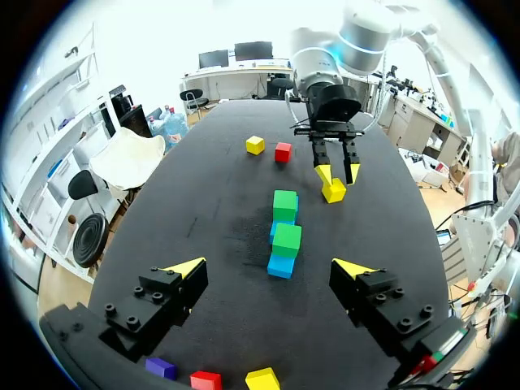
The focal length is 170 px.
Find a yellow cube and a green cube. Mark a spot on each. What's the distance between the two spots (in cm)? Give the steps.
Yellow cube: at (255, 145), depth: about 36.7 cm
Green cube: at (288, 236), depth: about 19.3 cm
Gap across the image: about 16.8 cm
Depth gap = 36.7 - 19.3 = 17.4 cm
Straight-line distance = sqrt(gap across the image^2 + depth gap^2) = sqrt(16.8^2 + 17.4^2) = 24.2 cm
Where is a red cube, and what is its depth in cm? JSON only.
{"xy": [282, 152], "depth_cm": 35.2}
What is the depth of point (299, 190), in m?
0.317
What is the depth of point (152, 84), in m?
1.561
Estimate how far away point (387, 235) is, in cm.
24.7
